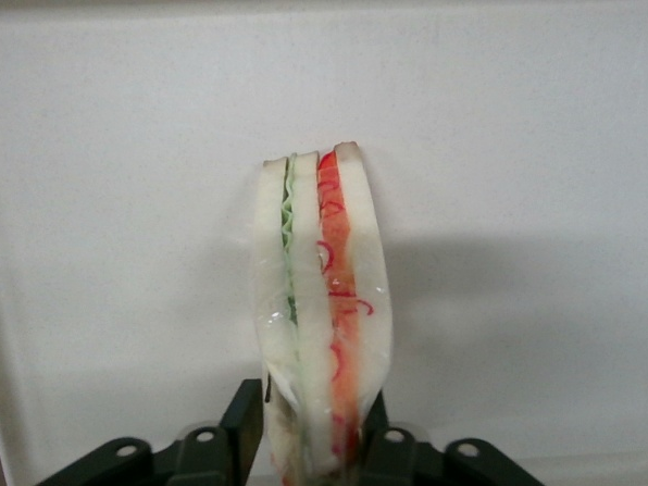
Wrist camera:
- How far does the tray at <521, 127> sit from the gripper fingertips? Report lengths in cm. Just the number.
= 15.8
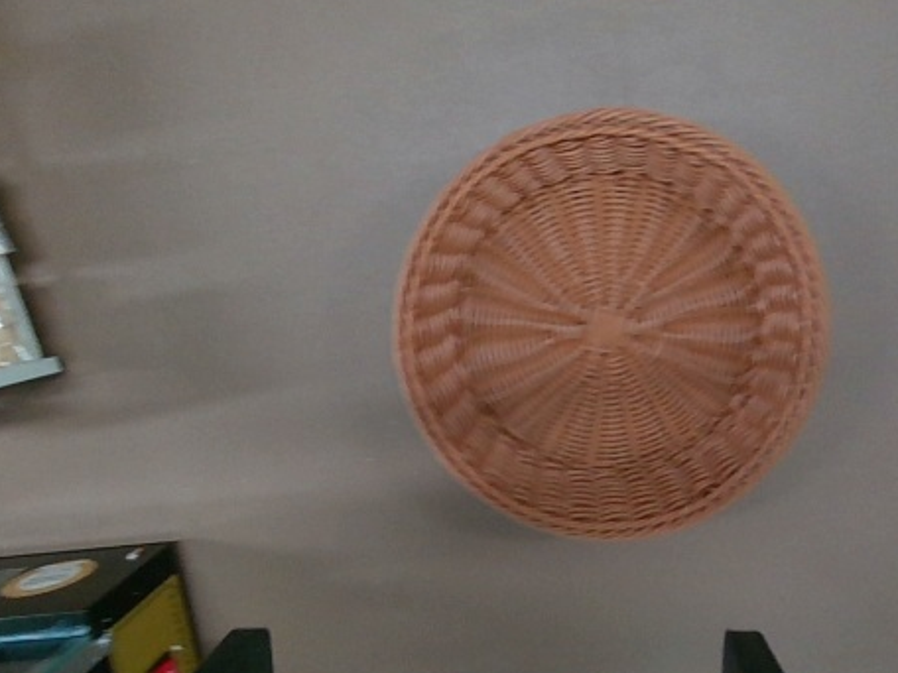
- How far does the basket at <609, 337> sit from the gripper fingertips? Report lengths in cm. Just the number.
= 41.3
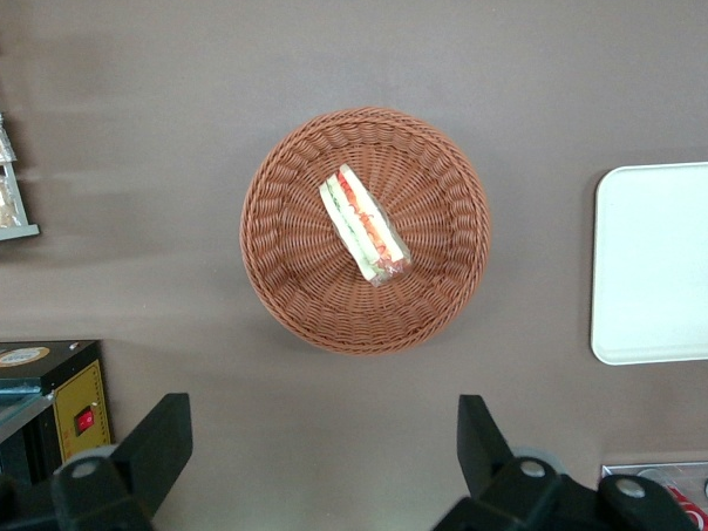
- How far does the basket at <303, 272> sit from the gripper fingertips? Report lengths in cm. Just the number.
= 42.7
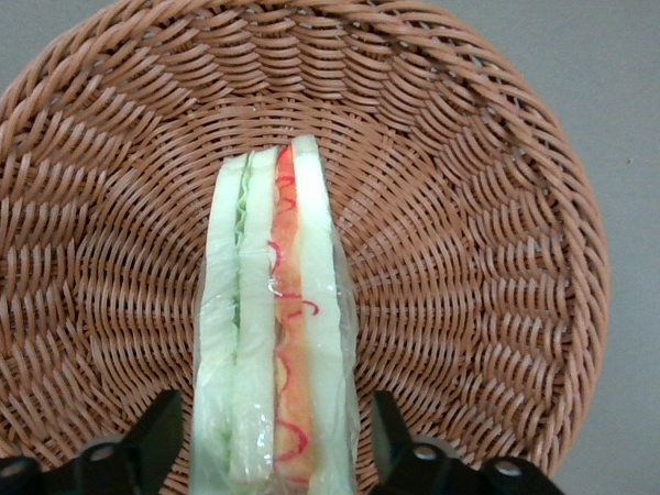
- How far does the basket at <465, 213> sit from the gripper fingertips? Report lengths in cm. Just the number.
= 13.6
